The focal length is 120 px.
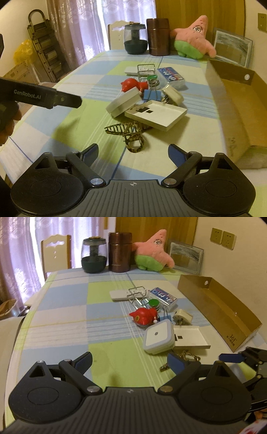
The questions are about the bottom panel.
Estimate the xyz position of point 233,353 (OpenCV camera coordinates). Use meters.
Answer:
(0.290, 0.084, 0.252)

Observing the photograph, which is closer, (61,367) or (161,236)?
(61,367)

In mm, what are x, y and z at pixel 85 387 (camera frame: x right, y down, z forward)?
(-25, 37, 61)

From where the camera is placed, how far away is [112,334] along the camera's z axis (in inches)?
11.02

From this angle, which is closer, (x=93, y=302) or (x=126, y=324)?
(x=126, y=324)

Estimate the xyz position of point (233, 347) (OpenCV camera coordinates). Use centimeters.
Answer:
(28.5, 6.6, 24.9)

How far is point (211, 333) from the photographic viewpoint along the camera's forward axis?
30.2 cm

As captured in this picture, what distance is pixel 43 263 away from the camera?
95.3cm

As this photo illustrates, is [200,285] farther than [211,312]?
Yes

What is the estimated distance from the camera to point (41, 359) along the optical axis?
0.676 feet

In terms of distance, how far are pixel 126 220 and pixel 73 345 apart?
1.956 feet

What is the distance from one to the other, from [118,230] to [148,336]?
54.5 cm

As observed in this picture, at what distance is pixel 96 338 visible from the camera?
267mm

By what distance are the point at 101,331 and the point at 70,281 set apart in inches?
12.30

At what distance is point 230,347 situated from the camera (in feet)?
0.86

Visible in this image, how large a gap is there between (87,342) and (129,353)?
0.09 meters

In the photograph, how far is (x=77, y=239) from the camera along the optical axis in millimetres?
1077

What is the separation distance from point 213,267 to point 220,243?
15.1 cm

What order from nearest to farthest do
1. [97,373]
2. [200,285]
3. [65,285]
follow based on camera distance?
[97,373] → [65,285] → [200,285]

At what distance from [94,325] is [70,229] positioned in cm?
134.5

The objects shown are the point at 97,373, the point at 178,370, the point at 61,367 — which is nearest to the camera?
the point at 61,367

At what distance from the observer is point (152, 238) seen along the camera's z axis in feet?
1.70

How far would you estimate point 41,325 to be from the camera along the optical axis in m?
0.27
